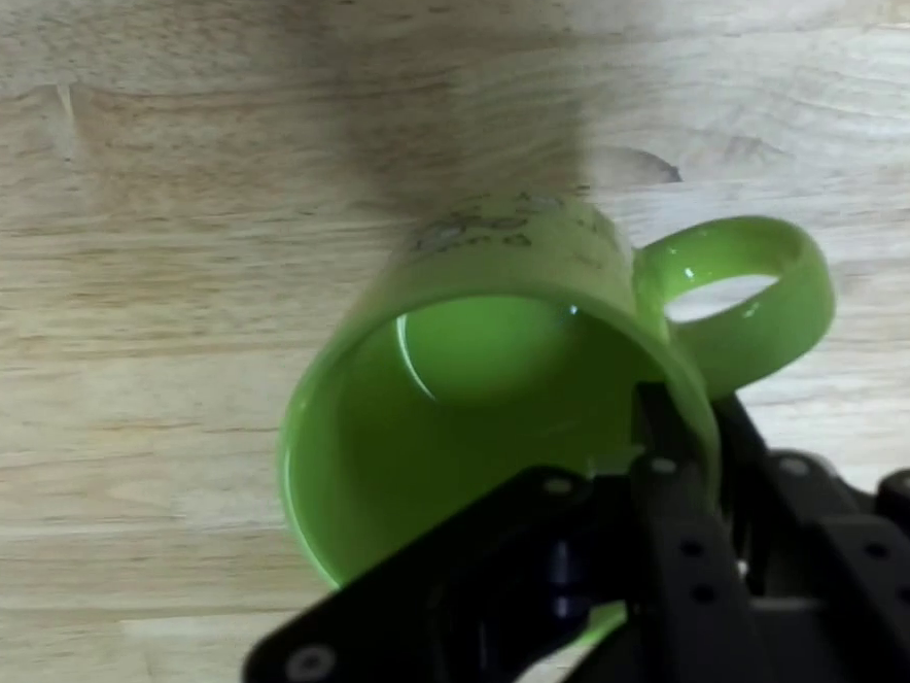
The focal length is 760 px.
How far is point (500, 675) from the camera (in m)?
0.110
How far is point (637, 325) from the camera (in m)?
0.144
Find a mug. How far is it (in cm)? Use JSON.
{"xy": [504, 334], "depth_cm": 22.5}
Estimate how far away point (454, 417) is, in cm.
22.9
